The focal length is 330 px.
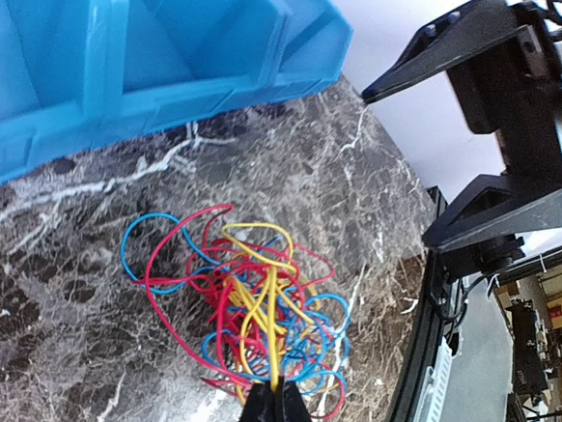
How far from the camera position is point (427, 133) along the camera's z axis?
625 millimetres

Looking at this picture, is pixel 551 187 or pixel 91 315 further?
pixel 91 315

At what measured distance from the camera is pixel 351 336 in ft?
1.00

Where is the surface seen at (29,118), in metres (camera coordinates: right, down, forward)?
(-0.121, -0.046, 0.124)

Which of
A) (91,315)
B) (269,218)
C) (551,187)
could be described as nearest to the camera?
(551,187)

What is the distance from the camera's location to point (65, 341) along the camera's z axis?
14.8 cm

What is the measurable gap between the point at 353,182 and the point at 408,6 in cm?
37.9

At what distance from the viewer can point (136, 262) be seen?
0.20 m

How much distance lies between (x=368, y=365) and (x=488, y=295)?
551mm

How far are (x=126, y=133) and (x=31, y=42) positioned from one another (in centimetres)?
10.2

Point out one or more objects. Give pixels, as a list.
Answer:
- yellow wire [273,348]
- cables [240,295]

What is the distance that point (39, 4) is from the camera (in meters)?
0.14

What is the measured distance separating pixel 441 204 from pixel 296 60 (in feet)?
1.47

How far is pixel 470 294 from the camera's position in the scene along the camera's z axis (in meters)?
0.58

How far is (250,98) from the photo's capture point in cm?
27.9

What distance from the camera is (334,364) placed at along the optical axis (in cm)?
27.5

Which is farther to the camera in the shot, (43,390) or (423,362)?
(423,362)

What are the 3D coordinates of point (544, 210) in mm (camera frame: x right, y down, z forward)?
(130, -1, 128)
